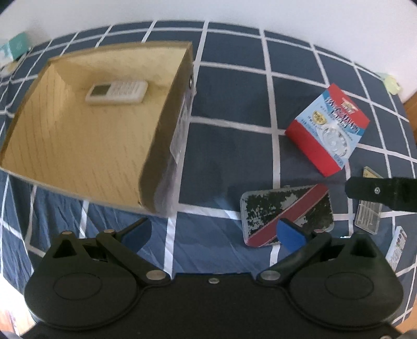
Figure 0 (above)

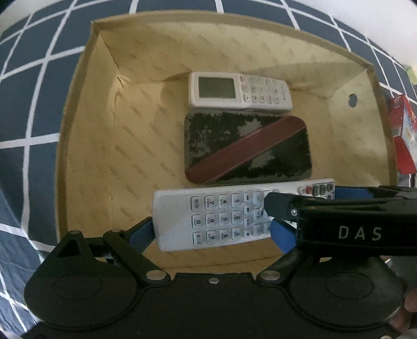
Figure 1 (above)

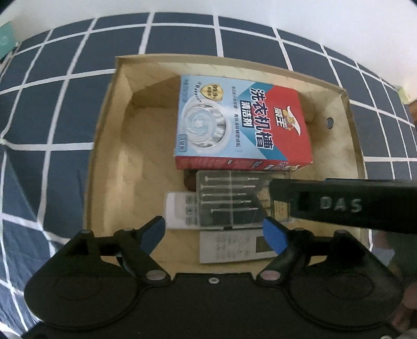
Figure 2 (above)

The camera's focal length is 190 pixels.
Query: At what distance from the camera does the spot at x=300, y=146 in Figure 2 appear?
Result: 212 millimetres from the camera.
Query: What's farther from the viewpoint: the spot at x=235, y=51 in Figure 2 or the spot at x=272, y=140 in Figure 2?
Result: Probably the spot at x=235, y=51 in Figure 2.
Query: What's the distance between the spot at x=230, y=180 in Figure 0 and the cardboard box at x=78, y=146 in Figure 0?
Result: I get 270 millimetres.
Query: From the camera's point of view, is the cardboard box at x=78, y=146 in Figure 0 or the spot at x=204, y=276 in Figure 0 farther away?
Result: Probably the cardboard box at x=78, y=146 in Figure 0.
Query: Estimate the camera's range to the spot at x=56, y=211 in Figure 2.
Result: 213 millimetres or so.
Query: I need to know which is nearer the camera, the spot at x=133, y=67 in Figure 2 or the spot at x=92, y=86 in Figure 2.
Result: The spot at x=133, y=67 in Figure 2 is nearer.
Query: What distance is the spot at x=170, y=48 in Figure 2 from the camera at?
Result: Around 294 millimetres.
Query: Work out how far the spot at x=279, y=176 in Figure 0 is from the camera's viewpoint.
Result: I'd estimate 290 millimetres.
